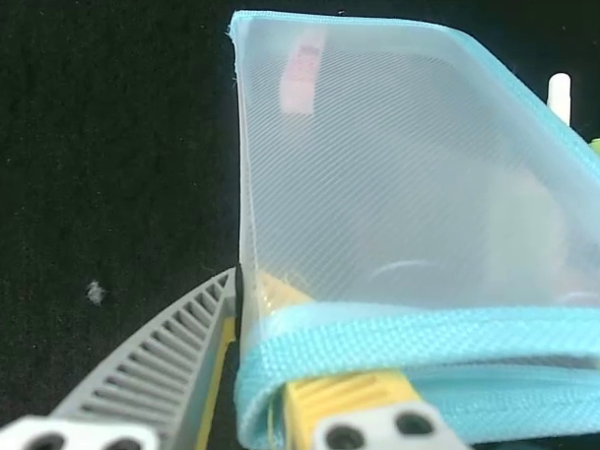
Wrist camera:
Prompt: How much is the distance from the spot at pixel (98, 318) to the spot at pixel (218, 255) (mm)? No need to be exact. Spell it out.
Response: seventy-two millimetres

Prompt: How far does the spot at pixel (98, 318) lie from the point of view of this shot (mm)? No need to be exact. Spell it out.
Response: two hundred thirty-nine millimetres

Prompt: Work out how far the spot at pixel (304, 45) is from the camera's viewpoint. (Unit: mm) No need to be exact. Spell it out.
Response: two hundred forty-nine millimetres

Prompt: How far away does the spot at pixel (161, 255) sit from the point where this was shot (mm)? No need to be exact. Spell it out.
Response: two hundred forty-four millimetres

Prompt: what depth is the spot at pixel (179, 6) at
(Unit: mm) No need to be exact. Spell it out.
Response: two hundred fifty millimetres

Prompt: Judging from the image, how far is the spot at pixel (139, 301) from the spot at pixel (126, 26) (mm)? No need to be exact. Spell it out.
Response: one hundred fifty-three millimetres

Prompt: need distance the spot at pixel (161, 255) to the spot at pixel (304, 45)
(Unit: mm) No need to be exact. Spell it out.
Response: one hundred forty-one millimetres

